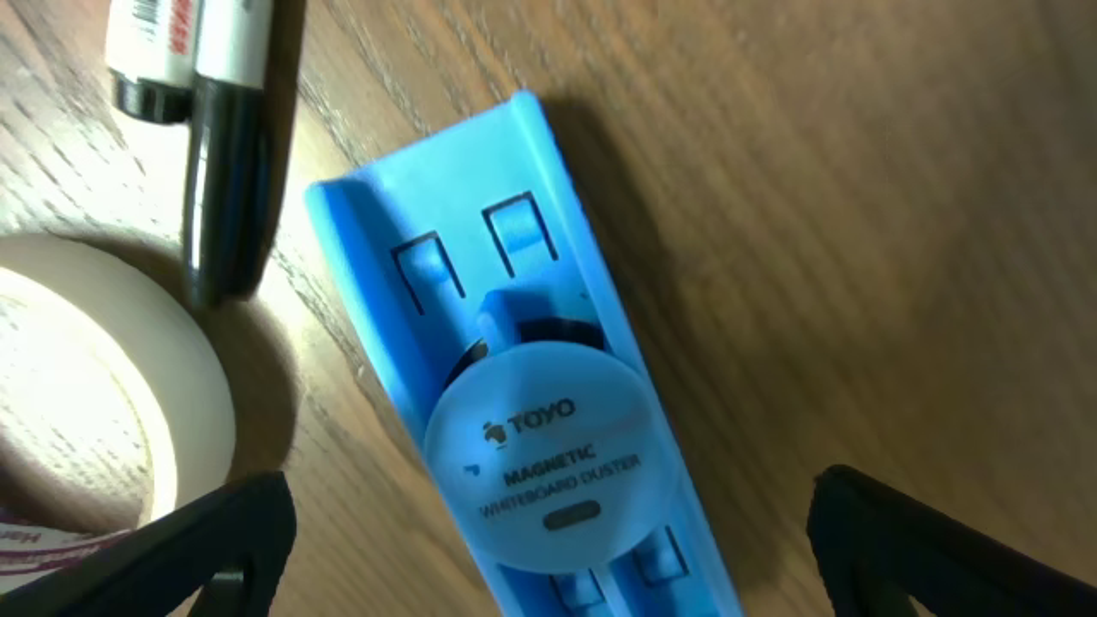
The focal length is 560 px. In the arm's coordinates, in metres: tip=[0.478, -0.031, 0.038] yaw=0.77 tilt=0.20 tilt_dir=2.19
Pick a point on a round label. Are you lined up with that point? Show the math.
Round label: pixel (551, 461)
Where the gripper would land: (540, 453)
Error right in the image ~ 0.003 m
Error up in the image ~ -0.001 m
Image right, in the arm's axes = (cos(yaw), sin(yaw)) = (cos(0.77), sin(0.77)) = (0.718, 0.696)
Image up, in the arm's axes = (-sin(yaw), cos(yaw)) = (-0.696, 0.718)
Move = error right * image right + error up * image up = 0.003 * (0.718, 0.696) + (-0.001) * (-0.696, 0.718) = (0.003, 0.001) m
New position = tip + move = (0.478, -0.031) + (0.003, 0.001) = (0.481, -0.030) m
Distance to move = sqrt(0.003**2 + 0.001**2) = 0.003 m
Lined up (within 0.02 m)? 0.003 < 0.02, so yes
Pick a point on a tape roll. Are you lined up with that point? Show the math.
Tape roll: pixel (127, 326)
Where the gripper would land: (540, 453)
Error right in the image ~ -0.089 m
Error up in the image ~ 0.024 m
Image right, in the arm's axes = (cos(yaw), sin(yaw)) = (cos(0.77), sin(0.77)) = (0.718, 0.696)
Image up, in the arm's axes = (-sin(yaw), cos(yaw)) = (-0.696, 0.718)
Move = error right * image right + error up * image up = -0.089 * (0.718, 0.696) + 0.024 * (-0.696, 0.718) = (-0.081, -0.045) m
New position = tip + move = (0.478, -0.031) + (-0.081, -0.045) = (0.397, -0.076) m
Distance to move = sqrt((-0.081)**2 + (-0.045)**2) = 0.093 m
Lined up (within 0.02 m)? 0.093 >= 0.02, so no
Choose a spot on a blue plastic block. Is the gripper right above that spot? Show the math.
Blue plastic block: pixel (477, 292)
Where the gripper would land: (540, 453)
Error right in the image ~ -0.014 m
Error up in the image ~ 0.030 m
Image right, in the arm's axes = (cos(yaw), sin(yaw)) = (cos(0.77), sin(0.77)) = (0.718, 0.696)
Image up, in the arm's axes = (-sin(yaw), cos(yaw)) = (-0.696, 0.718)
Move = error right * image right + error up * image up = -0.014 * (0.718, 0.696) + 0.030 * (-0.696, 0.718) = (-0.031, 0.012) m
New position = tip + move = (0.478, -0.031) + (-0.031, 0.012) = (0.447, -0.019) m
Distance to move = sqrt((-0.031)**2 + 0.012**2) = 0.033 m
Lined up (within 0.02 m)? 0.033 >= 0.02, so no
